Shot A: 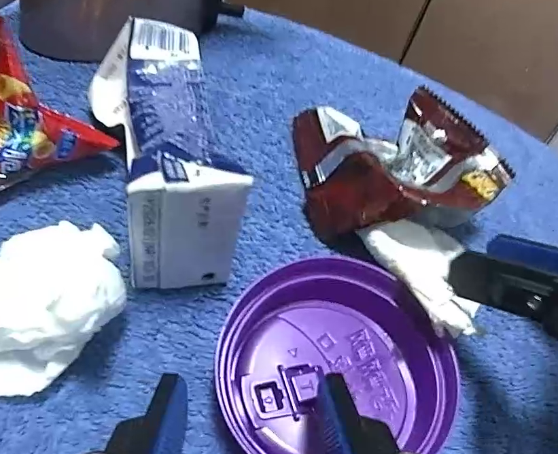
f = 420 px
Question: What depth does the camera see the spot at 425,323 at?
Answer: 0.15 m.

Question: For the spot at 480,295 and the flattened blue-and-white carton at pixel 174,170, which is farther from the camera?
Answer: The spot at 480,295.

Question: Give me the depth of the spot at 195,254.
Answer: 0.14 m.

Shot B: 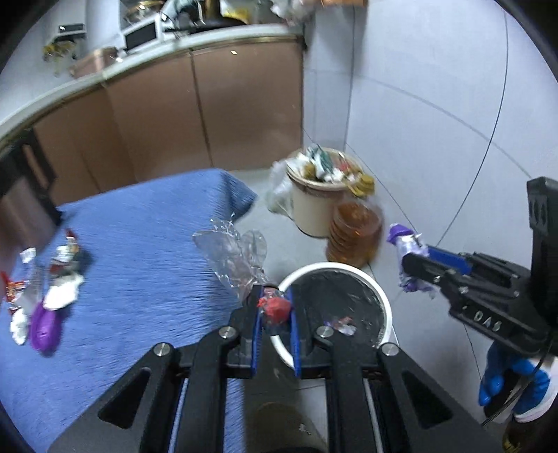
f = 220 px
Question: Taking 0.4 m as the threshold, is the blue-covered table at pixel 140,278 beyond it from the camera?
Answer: No.

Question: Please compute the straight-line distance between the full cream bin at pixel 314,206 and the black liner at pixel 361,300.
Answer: 0.37 m.

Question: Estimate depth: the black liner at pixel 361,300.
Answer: 0.45 m.

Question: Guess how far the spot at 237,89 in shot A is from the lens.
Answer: 0.25 m.

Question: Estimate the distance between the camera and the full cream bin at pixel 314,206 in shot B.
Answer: 0.72 m.

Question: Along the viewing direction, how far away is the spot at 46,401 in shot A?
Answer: 0.11 m.

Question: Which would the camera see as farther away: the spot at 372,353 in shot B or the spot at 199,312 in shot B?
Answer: The spot at 199,312 in shot B.

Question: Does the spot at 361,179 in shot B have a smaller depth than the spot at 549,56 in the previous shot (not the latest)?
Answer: Yes.

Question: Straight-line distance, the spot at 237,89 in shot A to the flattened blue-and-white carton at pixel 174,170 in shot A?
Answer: 0.15 m.

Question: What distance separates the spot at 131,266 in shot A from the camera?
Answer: 0.14 m.

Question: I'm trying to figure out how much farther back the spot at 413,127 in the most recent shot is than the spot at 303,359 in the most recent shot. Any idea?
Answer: 0.32 m.

